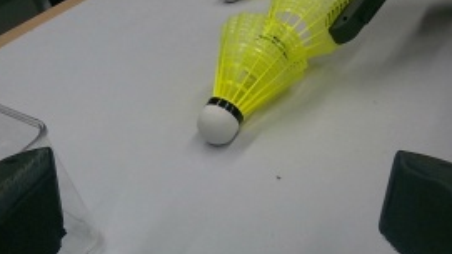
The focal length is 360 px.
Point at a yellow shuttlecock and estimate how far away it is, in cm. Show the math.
Location: (309, 0)
Edges: (273, 1), (333, 21)
Span in the image = √((333 - 273)² + (21 - 1)²) = 63 px
True span ≈ 4.5 cm
Depth = focal length · true span / span in the image = 360 · 4.5 / 63 = 25.7 cm
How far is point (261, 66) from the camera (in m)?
0.24
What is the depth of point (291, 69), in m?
0.25
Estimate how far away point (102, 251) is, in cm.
19.8
